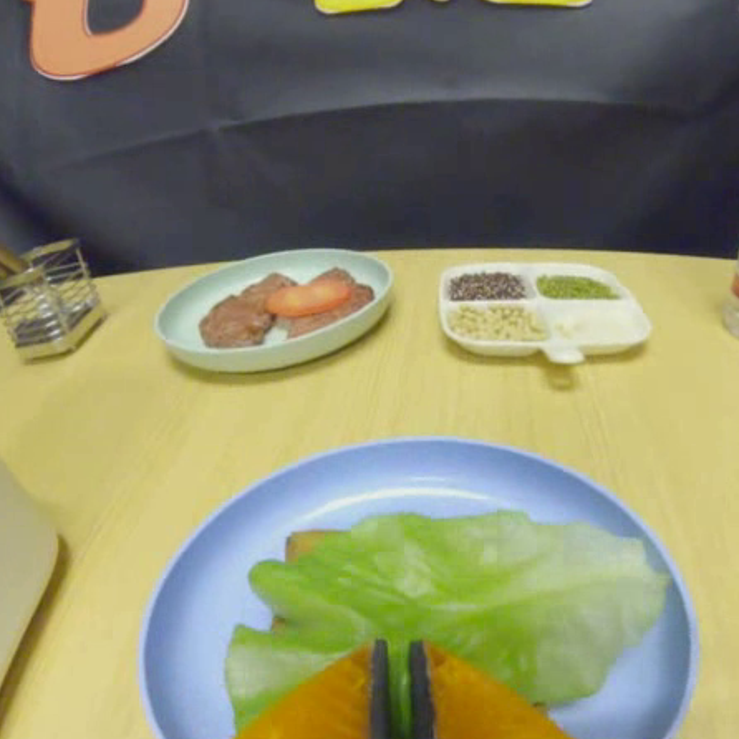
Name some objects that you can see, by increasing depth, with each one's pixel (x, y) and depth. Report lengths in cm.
green lettuce leaf: [545, 612], 15.4 cm
white divided tray: [570, 332], 37.7 cm
cooked meat patty: [241, 320], 42.2 cm
tomato slice: [322, 295], 43.3 cm

